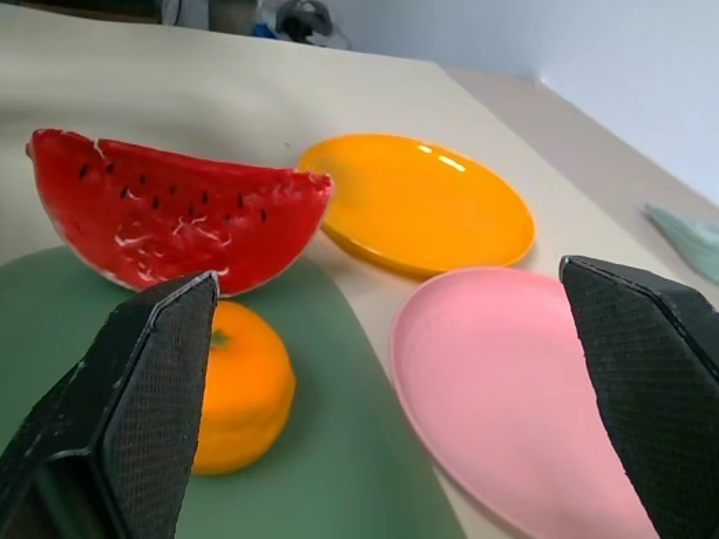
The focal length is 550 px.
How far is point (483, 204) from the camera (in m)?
0.477
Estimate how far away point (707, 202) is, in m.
0.615
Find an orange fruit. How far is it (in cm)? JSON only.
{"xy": [250, 377], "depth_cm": 21.2}
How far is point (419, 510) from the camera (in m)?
0.238
